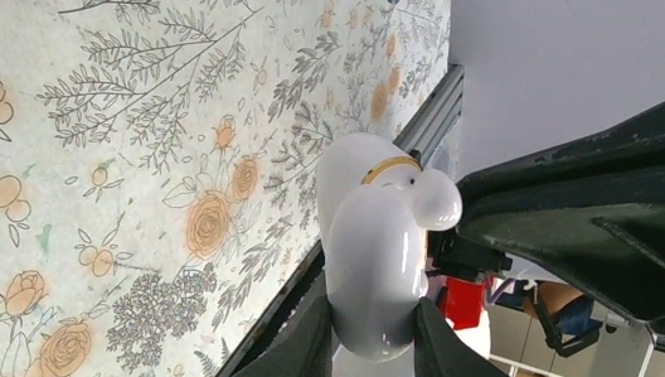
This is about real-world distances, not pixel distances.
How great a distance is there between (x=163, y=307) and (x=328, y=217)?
0.663 ft

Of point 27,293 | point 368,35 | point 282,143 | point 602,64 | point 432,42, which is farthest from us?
point 602,64

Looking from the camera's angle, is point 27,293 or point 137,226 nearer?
point 27,293

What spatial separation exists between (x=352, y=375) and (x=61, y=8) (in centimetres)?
51.9

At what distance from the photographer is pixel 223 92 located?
322mm

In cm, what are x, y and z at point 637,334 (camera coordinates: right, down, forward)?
(60.8, 28.9, 100.0)

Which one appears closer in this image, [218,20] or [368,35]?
[218,20]

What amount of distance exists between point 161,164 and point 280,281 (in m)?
0.171

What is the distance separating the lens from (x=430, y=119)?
702mm

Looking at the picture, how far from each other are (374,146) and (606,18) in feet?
2.198

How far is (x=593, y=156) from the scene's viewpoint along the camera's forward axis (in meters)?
0.131

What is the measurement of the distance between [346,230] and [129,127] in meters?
0.175

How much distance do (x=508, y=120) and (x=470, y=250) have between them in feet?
1.197

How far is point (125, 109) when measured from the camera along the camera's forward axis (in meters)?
0.260

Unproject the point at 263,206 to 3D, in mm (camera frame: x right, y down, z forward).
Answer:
(-47, 13, 386)

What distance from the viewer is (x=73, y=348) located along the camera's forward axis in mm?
258

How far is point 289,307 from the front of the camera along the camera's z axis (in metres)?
0.456

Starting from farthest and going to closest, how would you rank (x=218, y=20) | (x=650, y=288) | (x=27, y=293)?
(x=218, y=20), (x=27, y=293), (x=650, y=288)

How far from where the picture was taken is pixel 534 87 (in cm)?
77.8

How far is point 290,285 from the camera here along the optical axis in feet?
1.464

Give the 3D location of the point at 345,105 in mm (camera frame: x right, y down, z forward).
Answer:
(13, -70, 471)

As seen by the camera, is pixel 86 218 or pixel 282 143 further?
pixel 282 143

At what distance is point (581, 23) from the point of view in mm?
699
